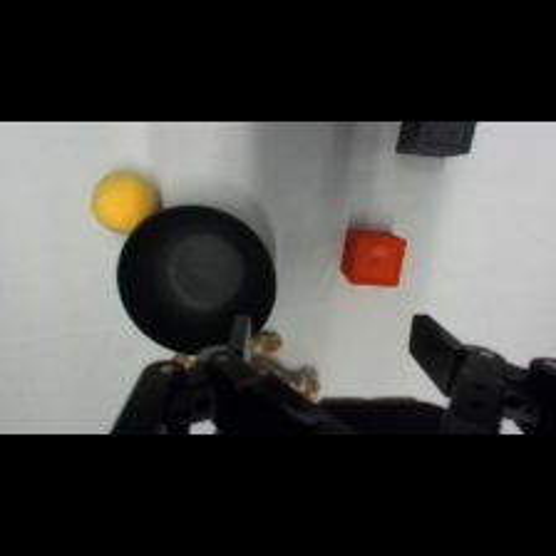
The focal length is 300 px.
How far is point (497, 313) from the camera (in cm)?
40.8
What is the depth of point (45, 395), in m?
0.437
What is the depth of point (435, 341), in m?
0.127
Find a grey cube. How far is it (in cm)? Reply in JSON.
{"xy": [435, 137], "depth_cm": 29.3}
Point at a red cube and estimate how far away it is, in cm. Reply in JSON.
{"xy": [373, 256], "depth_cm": 33.4}
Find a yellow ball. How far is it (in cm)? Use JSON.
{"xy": [125, 199], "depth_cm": 31.0}
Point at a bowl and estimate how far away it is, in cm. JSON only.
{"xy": [194, 276], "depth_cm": 38.5}
